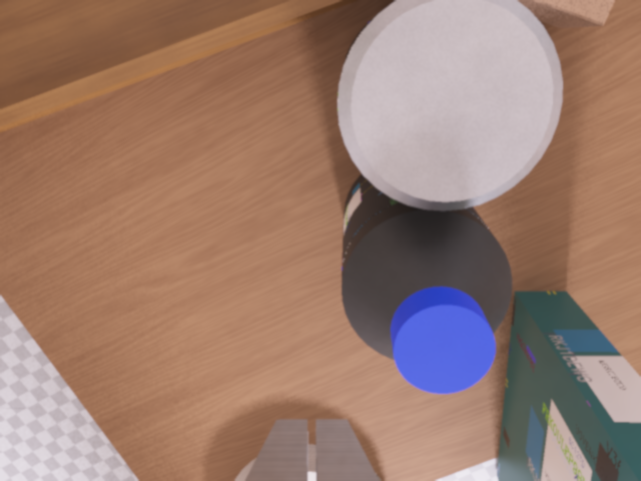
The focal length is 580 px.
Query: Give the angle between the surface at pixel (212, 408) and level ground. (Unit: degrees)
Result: 0°
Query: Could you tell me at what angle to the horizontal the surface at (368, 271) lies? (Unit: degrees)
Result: 57°
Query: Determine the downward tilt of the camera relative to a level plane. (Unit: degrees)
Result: 71°
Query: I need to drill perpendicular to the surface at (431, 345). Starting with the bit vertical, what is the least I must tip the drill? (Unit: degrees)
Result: 0°
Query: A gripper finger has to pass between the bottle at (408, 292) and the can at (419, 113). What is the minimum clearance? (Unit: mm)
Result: 5 mm
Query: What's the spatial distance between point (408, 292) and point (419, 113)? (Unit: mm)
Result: 56 mm
